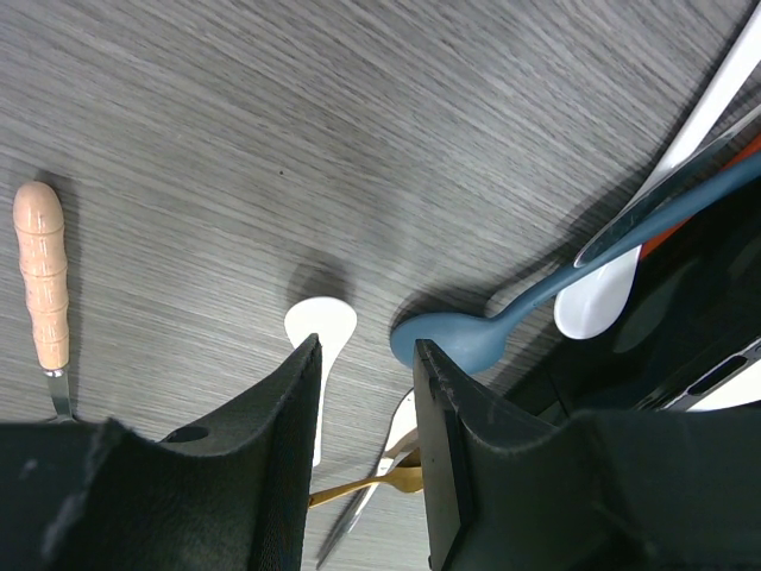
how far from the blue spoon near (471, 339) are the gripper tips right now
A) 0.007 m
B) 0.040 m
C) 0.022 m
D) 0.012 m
B) 0.040 m
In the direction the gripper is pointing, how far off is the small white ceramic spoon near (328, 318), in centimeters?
1.3 cm
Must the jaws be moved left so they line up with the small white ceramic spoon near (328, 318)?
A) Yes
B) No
A) Yes
